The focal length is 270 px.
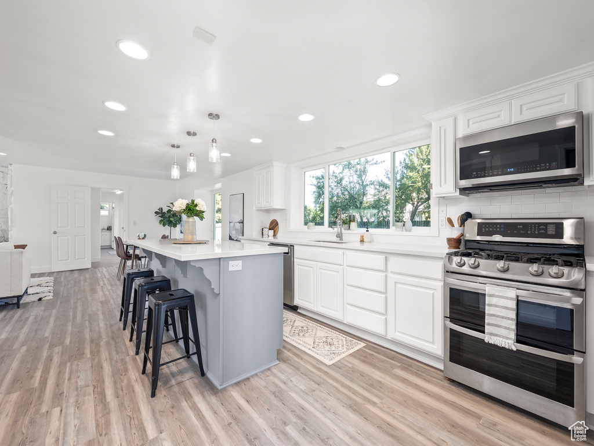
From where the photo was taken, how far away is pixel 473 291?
6.27 feet

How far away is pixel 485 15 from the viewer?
1.36m

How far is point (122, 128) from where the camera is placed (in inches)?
123

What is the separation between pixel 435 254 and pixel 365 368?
111 centimetres

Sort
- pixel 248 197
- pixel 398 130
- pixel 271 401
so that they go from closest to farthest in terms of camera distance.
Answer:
pixel 271 401 → pixel 398 130 → pixel 248 197

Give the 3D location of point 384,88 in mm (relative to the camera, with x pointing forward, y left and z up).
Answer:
(2102, -681, 1040)

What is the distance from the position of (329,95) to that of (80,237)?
7.00 m

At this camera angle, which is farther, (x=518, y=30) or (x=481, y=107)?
(x=481, y=107)

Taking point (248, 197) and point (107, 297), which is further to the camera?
point (248, 197)

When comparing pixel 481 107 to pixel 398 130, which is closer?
pixel 481 107

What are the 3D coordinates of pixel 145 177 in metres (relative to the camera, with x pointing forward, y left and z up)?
(7.33, 4.10, 1.21)

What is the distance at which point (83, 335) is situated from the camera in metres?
2.82

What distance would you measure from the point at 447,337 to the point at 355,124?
2127 millimetres

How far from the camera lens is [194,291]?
7.72ft

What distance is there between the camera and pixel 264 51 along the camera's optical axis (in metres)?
1.67

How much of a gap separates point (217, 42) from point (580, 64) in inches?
90.2

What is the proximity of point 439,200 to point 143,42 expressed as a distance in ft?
9.02

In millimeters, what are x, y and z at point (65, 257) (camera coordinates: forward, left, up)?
(6250, 5337, -795)

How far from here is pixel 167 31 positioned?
150cm

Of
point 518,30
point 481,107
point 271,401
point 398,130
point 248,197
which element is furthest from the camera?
point 248,197

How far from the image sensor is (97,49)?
166 cm

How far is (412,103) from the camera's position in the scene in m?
2.34

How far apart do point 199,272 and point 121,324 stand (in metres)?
1.78
